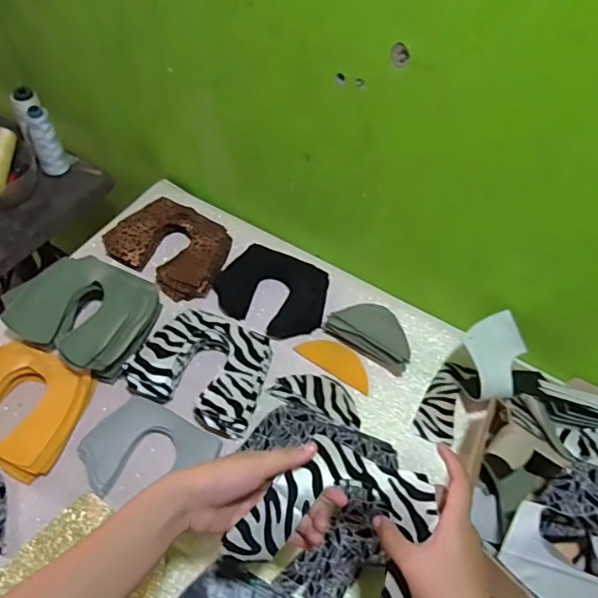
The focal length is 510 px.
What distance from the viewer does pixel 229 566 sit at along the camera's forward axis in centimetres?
53.2

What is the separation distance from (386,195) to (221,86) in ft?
0.844

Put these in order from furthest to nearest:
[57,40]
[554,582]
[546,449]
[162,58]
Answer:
[57,40]
[162,58]
[546,449]
[554,582]

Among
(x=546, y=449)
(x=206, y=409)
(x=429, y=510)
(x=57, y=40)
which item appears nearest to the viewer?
(x=429, y=510)

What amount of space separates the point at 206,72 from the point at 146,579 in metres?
0.607

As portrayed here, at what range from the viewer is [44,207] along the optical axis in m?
0.845

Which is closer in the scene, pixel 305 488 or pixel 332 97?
pixel 305 488

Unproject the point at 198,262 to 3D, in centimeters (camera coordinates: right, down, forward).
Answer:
(-14.7, -5.2, 75.7)

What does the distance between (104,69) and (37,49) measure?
0.494 feet

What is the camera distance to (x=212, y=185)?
0.836 meters

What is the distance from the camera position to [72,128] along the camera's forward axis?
943mm

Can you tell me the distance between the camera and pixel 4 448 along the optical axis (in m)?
0.588

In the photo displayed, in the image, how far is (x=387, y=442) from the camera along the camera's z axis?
0.607 metres

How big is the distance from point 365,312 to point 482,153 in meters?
0.255

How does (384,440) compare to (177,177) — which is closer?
(384,440)

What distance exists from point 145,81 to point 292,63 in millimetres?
267

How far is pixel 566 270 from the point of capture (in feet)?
1.969

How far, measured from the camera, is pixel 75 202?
84.9 cm

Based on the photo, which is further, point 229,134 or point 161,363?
point 229,134

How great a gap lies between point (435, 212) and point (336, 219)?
15.8 cm

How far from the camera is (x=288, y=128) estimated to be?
0.676 meters

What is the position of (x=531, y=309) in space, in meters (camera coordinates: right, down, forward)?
(0.293, 0.015, 0.651)

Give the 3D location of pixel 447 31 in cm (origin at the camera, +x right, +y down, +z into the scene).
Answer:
(13.9, -24.8, 49.2)
